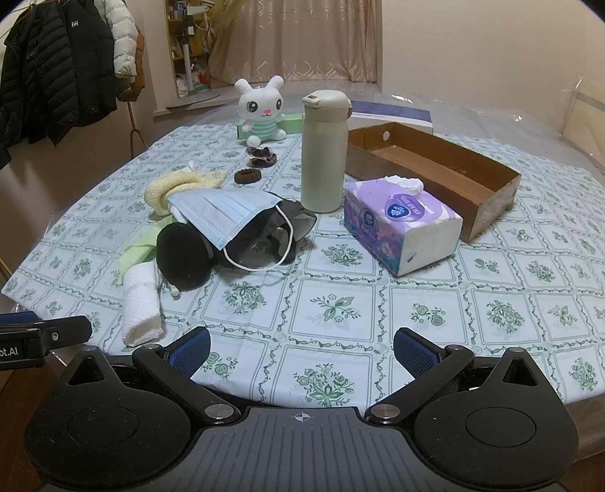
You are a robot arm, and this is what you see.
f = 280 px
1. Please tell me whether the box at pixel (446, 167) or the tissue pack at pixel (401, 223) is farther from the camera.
box
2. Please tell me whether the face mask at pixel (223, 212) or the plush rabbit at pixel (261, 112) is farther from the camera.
plush rabbit
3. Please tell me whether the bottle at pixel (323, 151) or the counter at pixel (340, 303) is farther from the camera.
bottle
